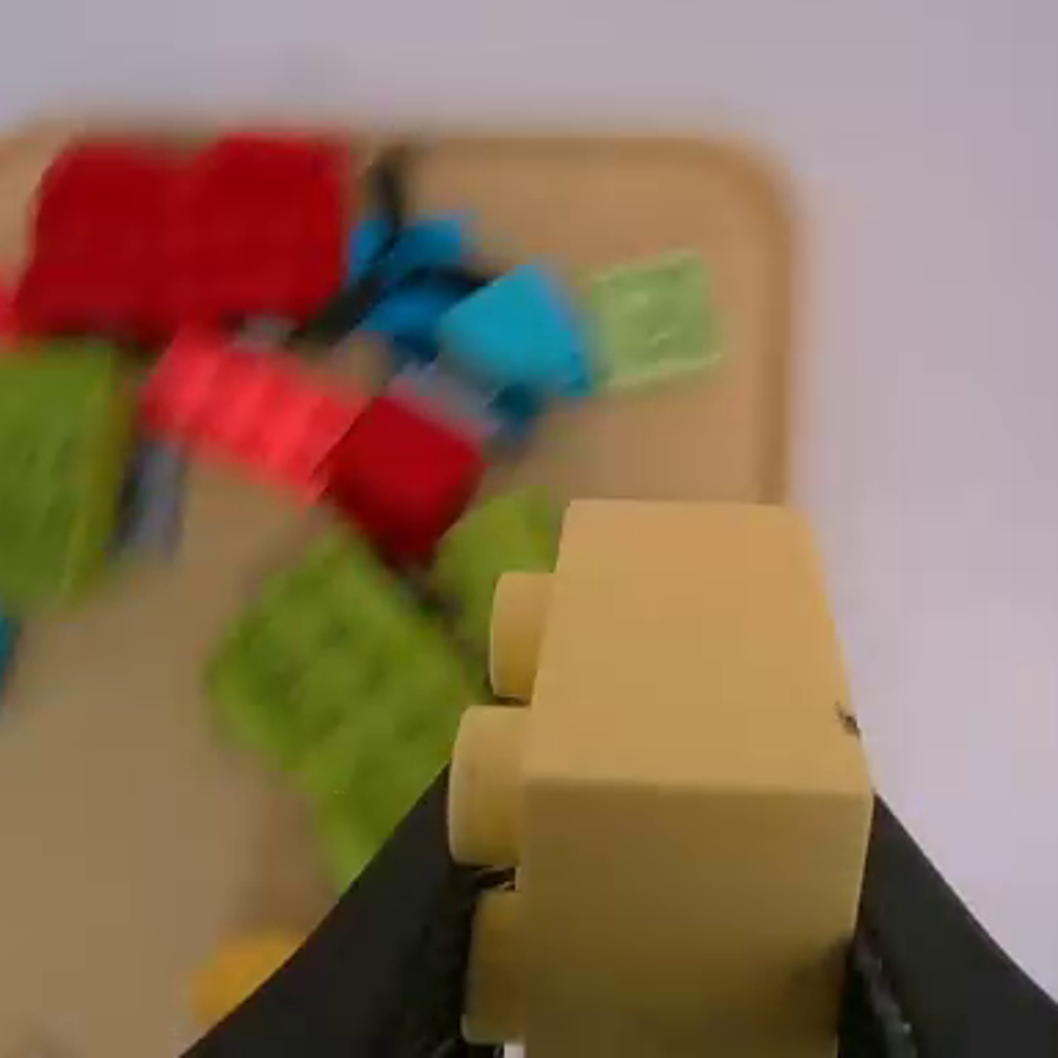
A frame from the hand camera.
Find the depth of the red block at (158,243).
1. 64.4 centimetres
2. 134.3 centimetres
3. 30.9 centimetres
3
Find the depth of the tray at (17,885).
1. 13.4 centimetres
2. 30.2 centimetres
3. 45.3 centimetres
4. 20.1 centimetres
2
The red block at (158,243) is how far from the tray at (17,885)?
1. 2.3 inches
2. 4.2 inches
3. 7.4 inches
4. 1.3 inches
3
